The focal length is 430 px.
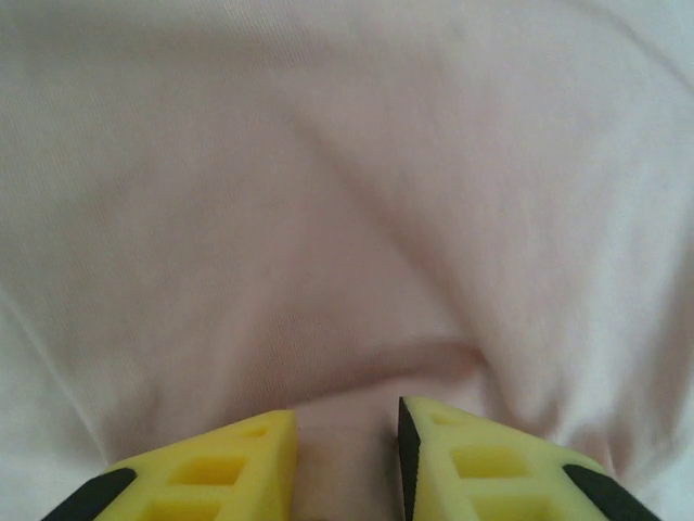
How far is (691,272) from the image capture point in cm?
11.6

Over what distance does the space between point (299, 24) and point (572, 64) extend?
6.9 centimetres

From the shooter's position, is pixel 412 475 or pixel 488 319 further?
pixel 488 319

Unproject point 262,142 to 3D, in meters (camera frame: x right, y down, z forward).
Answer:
(-0.019, -0.029, 0.104)

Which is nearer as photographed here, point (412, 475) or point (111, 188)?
point (412, 475)

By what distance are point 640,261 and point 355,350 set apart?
0.080 m

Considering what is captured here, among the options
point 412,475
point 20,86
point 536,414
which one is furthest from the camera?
point 536,414

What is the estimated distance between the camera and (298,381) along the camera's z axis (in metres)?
0.114

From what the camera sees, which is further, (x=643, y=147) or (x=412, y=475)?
(x=643, y=147)

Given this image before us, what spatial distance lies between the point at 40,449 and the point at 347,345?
90 millimetres

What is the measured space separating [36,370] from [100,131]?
2.55 inches

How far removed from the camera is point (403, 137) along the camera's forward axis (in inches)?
4.21

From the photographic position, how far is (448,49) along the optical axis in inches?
4.06

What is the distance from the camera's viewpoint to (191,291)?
0.363 feet

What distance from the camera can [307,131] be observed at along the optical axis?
104 mm

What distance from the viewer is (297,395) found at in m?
0.114

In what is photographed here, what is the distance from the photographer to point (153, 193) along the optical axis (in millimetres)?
104

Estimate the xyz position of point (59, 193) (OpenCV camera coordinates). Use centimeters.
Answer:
(-6.8, -1.6, 10.2)

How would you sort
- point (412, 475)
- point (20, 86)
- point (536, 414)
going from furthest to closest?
point (536, 414)
point (20, 86)
point (412, 475)

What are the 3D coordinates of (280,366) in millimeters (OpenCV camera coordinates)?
(-16, 28, 114)

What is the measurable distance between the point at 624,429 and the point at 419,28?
0.122 meters

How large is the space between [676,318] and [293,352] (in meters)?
0.105

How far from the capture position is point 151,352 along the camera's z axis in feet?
0.371
